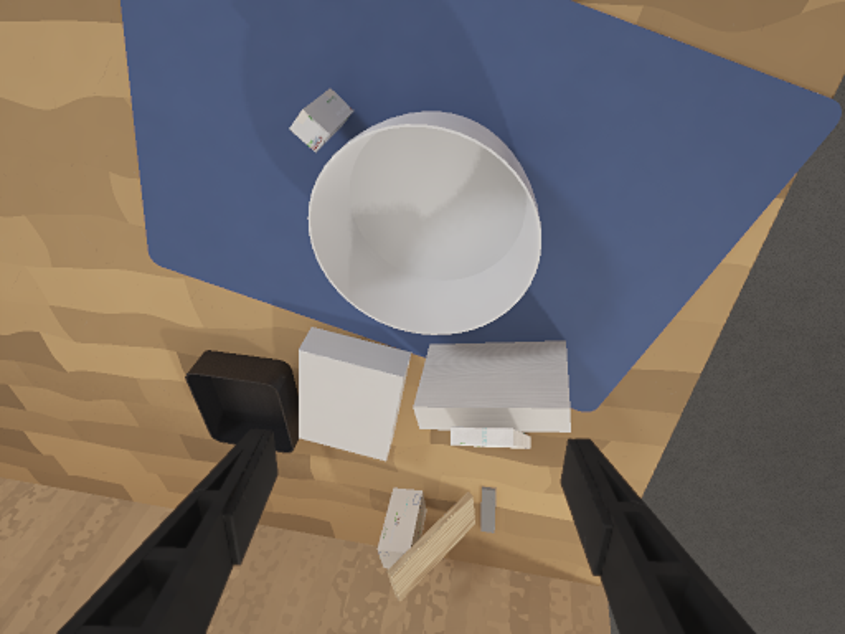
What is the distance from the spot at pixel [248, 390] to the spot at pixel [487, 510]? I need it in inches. 14.2
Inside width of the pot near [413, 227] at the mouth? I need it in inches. 6.6
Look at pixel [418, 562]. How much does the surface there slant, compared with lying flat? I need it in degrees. 54
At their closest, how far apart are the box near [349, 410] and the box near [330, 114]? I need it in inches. 8.6
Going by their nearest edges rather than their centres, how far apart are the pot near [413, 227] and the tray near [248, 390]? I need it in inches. 7.6
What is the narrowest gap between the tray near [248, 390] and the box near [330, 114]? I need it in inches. 11.4
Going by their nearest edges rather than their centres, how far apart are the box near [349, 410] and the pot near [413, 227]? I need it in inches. 3.6
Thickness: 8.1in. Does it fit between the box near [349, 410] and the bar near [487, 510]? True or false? False.
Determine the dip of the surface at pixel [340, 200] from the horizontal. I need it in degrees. 76
